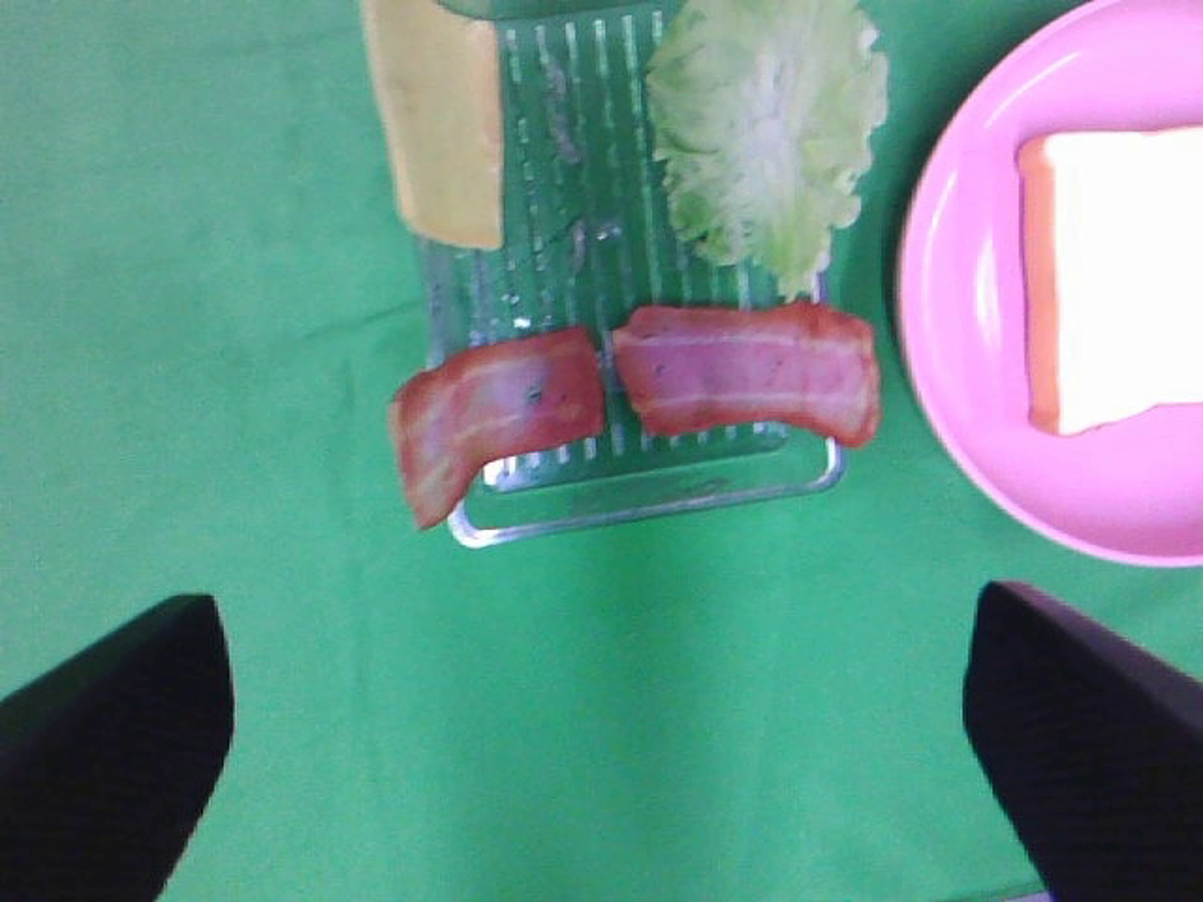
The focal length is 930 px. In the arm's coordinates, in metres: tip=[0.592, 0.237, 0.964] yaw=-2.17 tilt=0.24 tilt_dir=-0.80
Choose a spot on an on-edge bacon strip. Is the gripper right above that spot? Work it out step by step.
On-edge bacon strip: pixel (519, 395)
Going straight down, the gripper lands at: (557, 413)
Offset right in the picture ≈ -0.014 m
Offset up in the picture ≈ 0.006 m
Picture right, in the arm's axes = (cos(yaw), sin(yaw)) = (cos(-2.17), sin(-2.17)) = (-0.564, -0.826)
Picture up, in the arm's axes = (-sin(yaw), cos(yaw)) = (0.826, -0.564)
Move = offset right × picture right + offset up × picture up = -0.014 × (-0.564, -0.826) + 0.006 × (0.826, -0.564) = (0.013, 0.008) m
New position = tip + move = (0.592, 0.237) + (0.013, 0.008) = (0.605, 0.245) m
Distance to move = √(0.013² + 0.008²) = 0.015 m
Lined up (within 0.02 m)? 0.015 < 0.02, so yes
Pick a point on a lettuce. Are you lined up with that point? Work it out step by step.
Lettuce: pixel (765, 89)
Going straight down, the gripper lands at: (557, 413)
Offset right in the picture ≈ 0.071 m
Offset up in the picture ≈ 0.116 m
Picture right, in the arm's axes = (cos(yaw), sin(yaw)) = (cos(-2.17), sin(-2.17)) = (-0.564, -0.826)
Picture up, in the arm's axes = (-sin(yaw), cos(yaw)) = (0.826, -0.564)
Move = offset right × picture right + offset up × picture up = 0.071 × (-0.564, -0.826) + 0.116 × (0.826, -0.564) = (0.056, -0.124) m
New position = tip + move = (0.592, 0.237) + (0.056, -0.124) = (0.648, 0.113) m
Distance to move = √(0.056² + (-0.124)²) = 0.136 m
Lined up (within 0.02 m)? 0.136 ≥ 0.02, so no
